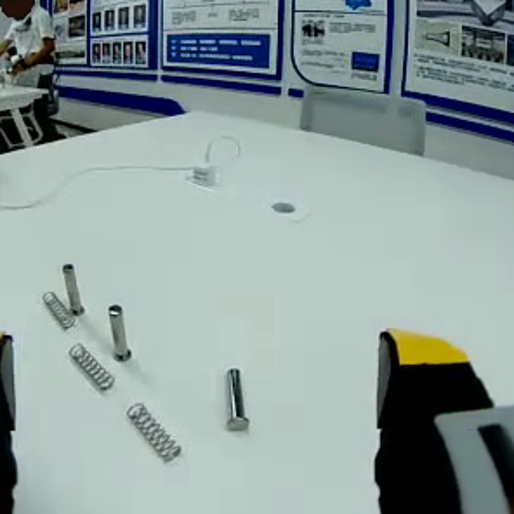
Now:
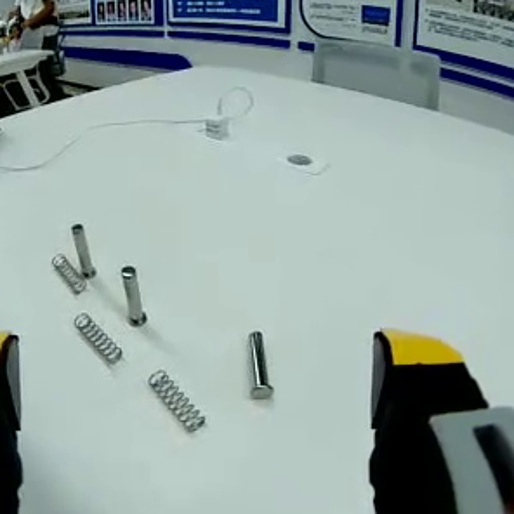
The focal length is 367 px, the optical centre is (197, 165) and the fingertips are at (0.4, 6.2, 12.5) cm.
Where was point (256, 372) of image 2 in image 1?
[232, 405]
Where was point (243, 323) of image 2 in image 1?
[222, 359]
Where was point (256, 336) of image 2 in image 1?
[233, 372]
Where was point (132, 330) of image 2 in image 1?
[116, 365]
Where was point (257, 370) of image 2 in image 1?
[234, 404]
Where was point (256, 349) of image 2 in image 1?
[233, 384]
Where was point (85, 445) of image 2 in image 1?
[68, 467]
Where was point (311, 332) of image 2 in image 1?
[288, 368]
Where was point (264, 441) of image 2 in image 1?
[242, 468]
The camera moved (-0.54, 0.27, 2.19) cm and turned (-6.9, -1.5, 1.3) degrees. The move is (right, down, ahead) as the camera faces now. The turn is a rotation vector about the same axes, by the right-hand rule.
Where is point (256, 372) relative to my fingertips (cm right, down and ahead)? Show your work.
Same point in image 1: (232, 405)
Lens distortion: too large to triangulate
Estimated depth: about 23.6 cm
Right of the camera: about 4.3 cm
Down from the camera: about 15.2 cm
From the fingertips = (right, down, depth) - fingertips = (4.3, 15.2, 23.6) - (0.4, 6.2, 12.5) = (3.9, 9.0, 11.1) cm
Would the fingertips close on that exact spot? no
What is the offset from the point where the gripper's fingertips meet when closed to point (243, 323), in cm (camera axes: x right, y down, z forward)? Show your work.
Same point in image 1: (222, 359)
Lens distortion: too large to triangulate
Estimated depth: about 28.9 cm
Right of the camera: about 4.0 cm
Down from the camera: about 13.4 cm
From the fingertips = (right, down, depth) - fingertips = (4.0, 13.4, 28.9) - (0.4, 6.2, 12.5) = (3.6, 7.2, 16.4) cm
Would the fingertips close on that exact spot? no
